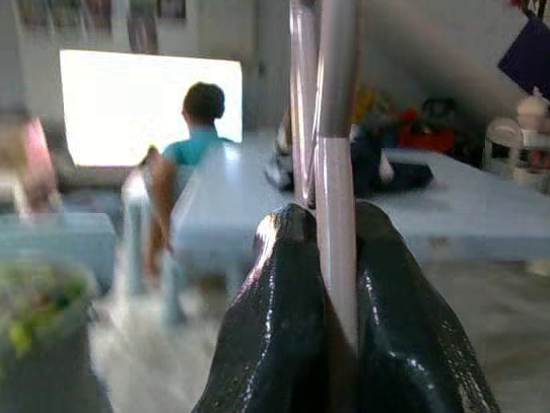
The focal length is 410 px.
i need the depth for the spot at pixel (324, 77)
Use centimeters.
7.1 cm
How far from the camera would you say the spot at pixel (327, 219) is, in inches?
2.8 in
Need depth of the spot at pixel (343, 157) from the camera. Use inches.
2.9 in
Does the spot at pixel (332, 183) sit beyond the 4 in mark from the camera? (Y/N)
N
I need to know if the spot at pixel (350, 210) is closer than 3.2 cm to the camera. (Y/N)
N
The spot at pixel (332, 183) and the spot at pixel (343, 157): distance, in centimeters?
0.5 cm
